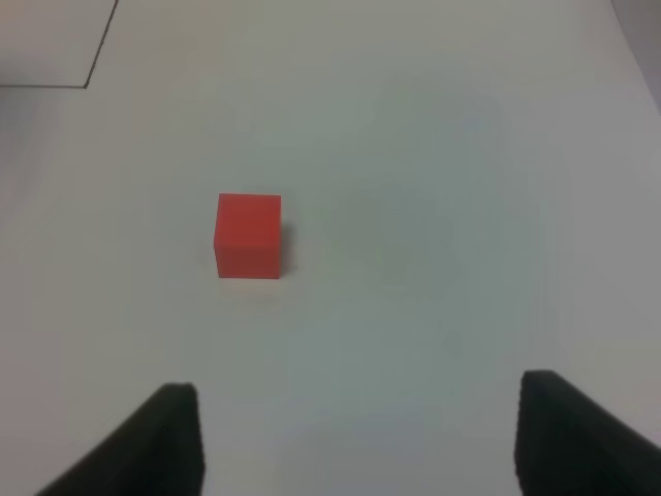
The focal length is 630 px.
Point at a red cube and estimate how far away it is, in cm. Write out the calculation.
Pixel: (249, 235)
Endpoints: (247, 194), (247, 278)
Apparent span = 278 - 194 = 84 px
Real span ≈ 5.4 cm
Depth = focal length × real span / apparent span = 630 × 5.4 / 84 = 40.5 cm
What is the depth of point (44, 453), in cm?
33.3
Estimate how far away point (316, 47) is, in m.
0.57
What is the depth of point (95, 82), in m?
0.52
